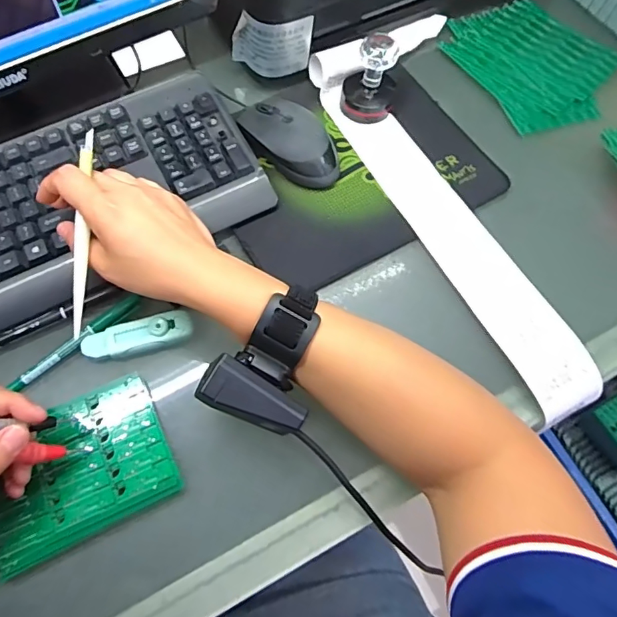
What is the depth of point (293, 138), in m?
0.447
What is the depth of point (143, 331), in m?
0.381
